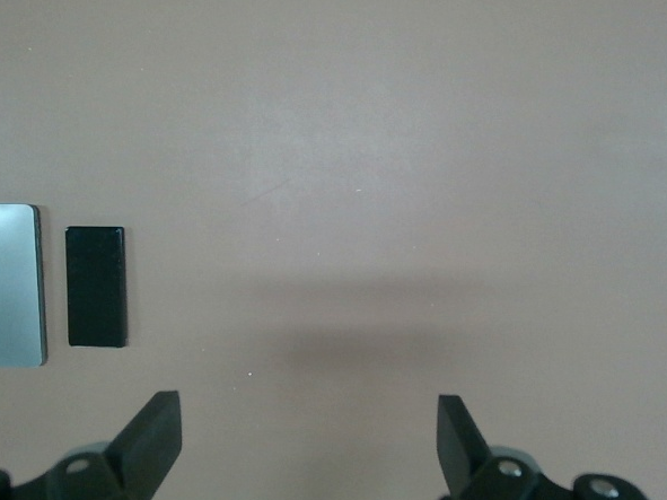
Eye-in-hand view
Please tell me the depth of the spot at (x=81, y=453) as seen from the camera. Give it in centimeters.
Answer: 12 centimeters.
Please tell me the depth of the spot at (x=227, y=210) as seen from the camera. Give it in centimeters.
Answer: 56 centimeters.
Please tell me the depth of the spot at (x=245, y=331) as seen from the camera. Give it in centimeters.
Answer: 58 centimeters.
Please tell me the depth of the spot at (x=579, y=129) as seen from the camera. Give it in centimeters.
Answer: 54 centimeters.
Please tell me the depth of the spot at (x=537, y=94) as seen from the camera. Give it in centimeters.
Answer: 54 centimeters.
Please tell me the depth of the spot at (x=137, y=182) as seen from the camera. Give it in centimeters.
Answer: 56 centimeters.
